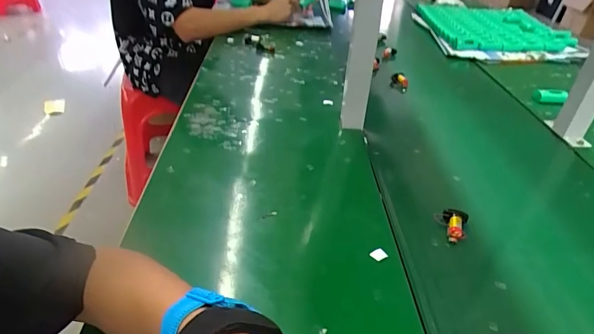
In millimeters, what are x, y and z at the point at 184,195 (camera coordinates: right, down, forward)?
(-161, 40, 556)

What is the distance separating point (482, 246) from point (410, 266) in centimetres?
10.4

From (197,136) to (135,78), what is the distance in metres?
0.752

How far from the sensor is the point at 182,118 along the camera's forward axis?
0.709 metres

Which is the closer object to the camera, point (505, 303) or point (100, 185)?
point (505, 303)

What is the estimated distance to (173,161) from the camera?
1.999 ft

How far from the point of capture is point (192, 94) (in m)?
0.831

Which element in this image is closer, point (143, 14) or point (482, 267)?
point (482, 267)

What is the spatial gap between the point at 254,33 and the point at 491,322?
3.141 ft

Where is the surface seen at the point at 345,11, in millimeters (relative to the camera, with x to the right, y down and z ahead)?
(214, -686, 1711)

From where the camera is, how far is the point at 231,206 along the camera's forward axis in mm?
518

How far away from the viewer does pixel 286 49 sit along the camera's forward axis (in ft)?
3.355

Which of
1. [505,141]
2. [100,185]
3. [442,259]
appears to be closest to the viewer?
[442,259]

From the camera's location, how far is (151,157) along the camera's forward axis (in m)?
1.817

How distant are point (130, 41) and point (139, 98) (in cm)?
29.1

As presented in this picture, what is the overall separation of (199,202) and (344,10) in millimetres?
1418

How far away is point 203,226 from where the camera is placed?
51.7 cm

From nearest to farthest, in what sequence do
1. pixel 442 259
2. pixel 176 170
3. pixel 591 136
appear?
pixel 442 259, pixel 176 170, pixel 591 136

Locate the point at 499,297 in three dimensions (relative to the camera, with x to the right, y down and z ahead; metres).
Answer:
(0.240, 0.155, 0.461)

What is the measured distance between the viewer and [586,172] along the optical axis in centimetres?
67.8

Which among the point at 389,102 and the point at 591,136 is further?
the point at 389,102

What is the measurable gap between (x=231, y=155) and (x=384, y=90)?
1.628 ft

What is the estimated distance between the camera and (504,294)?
0.467m
